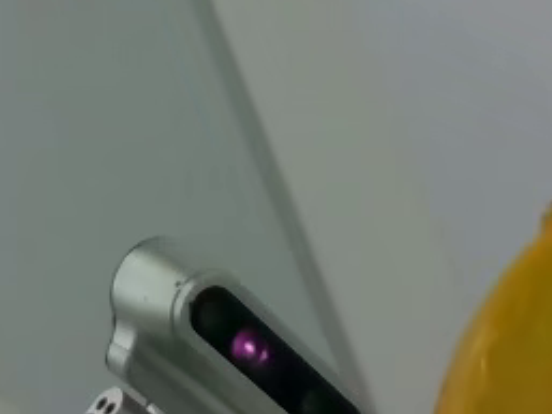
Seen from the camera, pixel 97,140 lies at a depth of 1458 millimeters.
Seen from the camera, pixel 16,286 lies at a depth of 1438 millimeters.
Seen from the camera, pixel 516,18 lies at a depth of 819 millimeters.
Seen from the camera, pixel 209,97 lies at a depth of 1476 millimeters.
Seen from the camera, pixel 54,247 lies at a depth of 1446 millimeters.
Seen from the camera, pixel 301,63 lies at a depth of 1233 millimeters.
